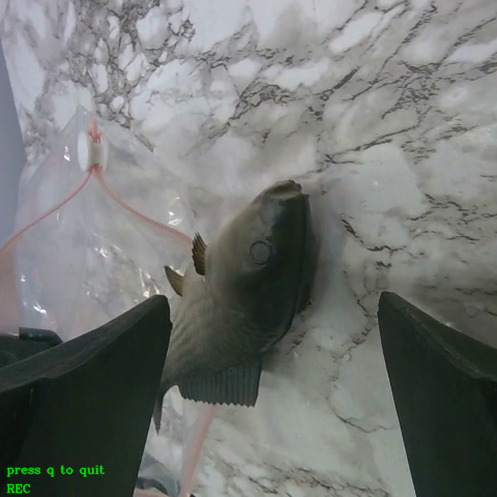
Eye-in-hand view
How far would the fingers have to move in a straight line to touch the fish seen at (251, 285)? ~0.018 m.
